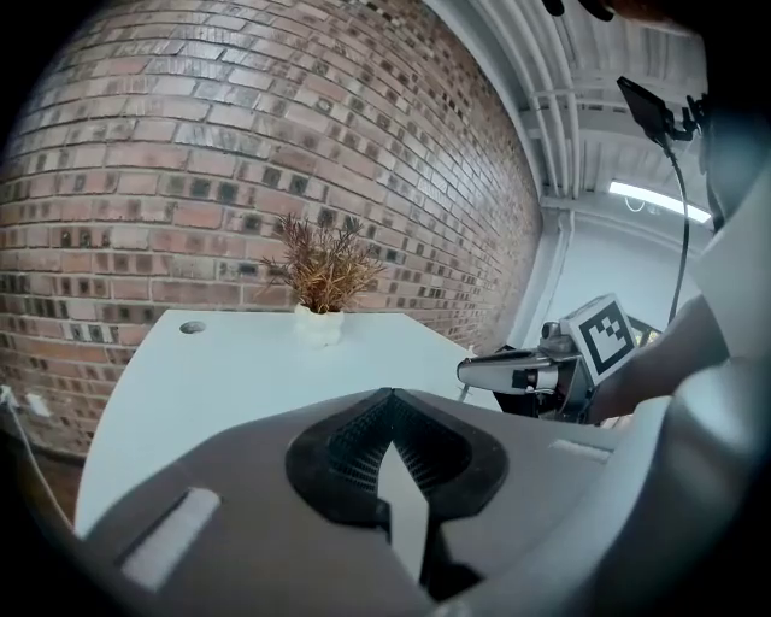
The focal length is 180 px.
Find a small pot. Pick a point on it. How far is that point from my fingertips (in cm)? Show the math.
Where the fingertips would meet: at (398, 388), depth: about 11.0 cm
Small pot: at (319, 330), depth: about 35.3 cm
Ahead = object depth - fingertip depth = 35.3 - 11.0 = 24.3 cm
Right of the fingertips: about -14.2 cm
Down from the fingertips: about -0.1 cm
Total distance = sqrt(ahead^2 + right^2 + down^2) = sqrt(24.3^2 + (-14.2)^2 + (-0.1)^2) = 28.1 cm
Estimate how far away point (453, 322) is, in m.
1.158
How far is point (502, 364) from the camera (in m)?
0.167
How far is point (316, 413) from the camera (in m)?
0.070
